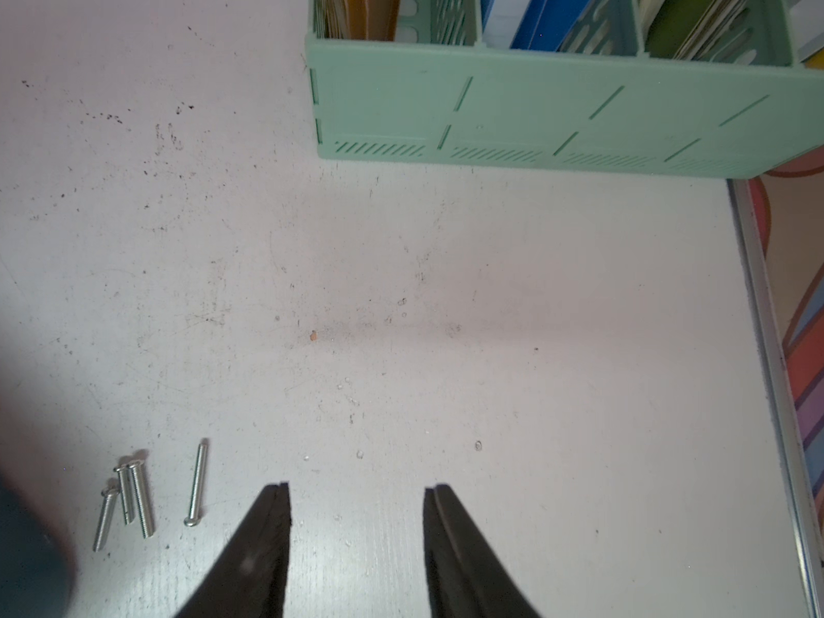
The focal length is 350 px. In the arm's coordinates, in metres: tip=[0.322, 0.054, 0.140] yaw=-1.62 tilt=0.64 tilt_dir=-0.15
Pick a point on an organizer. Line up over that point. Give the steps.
Organizer: pixel (440, 99)
Going straight down, the gripper lands at: (352, 430)
Offset right in the image ≈ 0.045 m
Offset up in the image ≈ 0.174 m
Image right, in the arm's axes = (cos(yaw), sin(yaw)) = (cos(-1.62), sin(-1.62)) = (-0.049, -0.999)
Image up, in the arm's axes = (-sin(yaw), cos(yaw)) = (0.999, -0.049)
Move = offset right · image right + offset up · image up = 0.045 · (-0.049, -0.999) + 0.174 · (0.999, -0.049) = (0.172, -0.053) m
Target = tip + move = (0.322, 0.054) + (0.172, -0.053) = (0.494, 0.001) m
Length of the move = √(0.172² + (-0.053)²) = 0.180 m
Lined up to begin with (within 0.02 m)? 0.180 ≥ 0.02, so no
